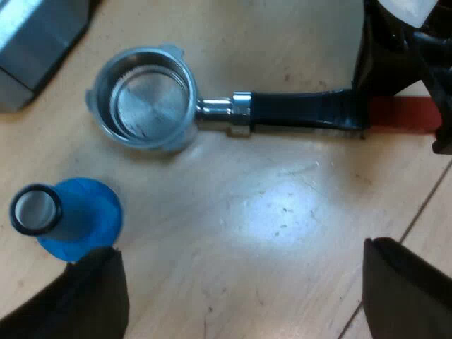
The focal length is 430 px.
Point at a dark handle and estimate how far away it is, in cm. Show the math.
Location: (341, 109)
Opposite edges: (251, 110), (366, 110)
Span in the image = 366 − 251 = 115 px
Actual span ≈ 6.9 cm
Distance from the camera = focal length × actual span / span in the image = 430 × 6.9 / 115 = 25.8 cm
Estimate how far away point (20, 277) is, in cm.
25.8
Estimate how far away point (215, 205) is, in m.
0.27
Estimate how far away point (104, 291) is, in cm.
10.3
